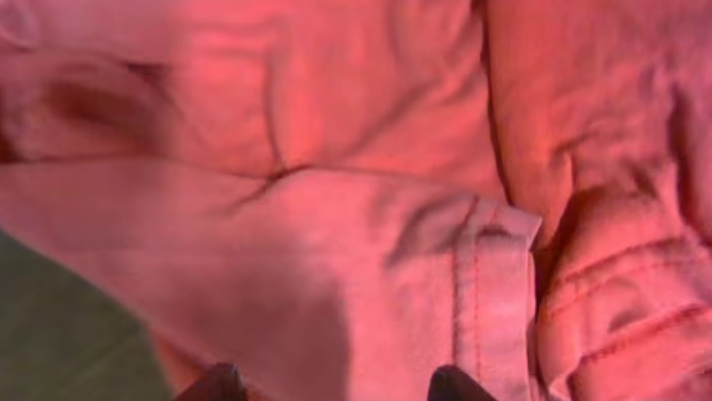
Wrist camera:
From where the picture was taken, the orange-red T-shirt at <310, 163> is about 6.0 inches away.
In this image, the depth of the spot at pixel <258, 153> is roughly 6.1 inches.
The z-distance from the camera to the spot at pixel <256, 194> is 5.8 inches.
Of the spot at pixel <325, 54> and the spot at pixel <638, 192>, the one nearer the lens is the spot at pixel <638, 192>.
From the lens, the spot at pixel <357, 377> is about 5.2 inches away.
